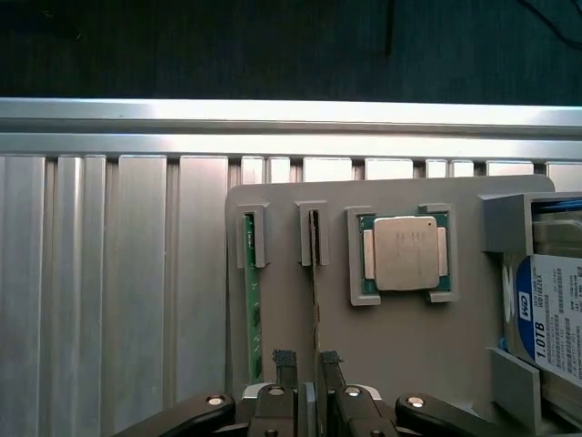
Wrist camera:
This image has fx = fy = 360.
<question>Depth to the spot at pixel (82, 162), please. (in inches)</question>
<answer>9.1</answer>
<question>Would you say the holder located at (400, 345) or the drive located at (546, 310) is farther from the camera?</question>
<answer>holder</answer>
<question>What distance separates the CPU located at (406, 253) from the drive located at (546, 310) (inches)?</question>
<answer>2.9</answer>
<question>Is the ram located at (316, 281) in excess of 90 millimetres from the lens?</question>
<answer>yep</answer>
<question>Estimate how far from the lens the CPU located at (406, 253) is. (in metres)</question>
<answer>0.209</answer>
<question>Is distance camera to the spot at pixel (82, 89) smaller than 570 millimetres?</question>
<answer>nope</answer>
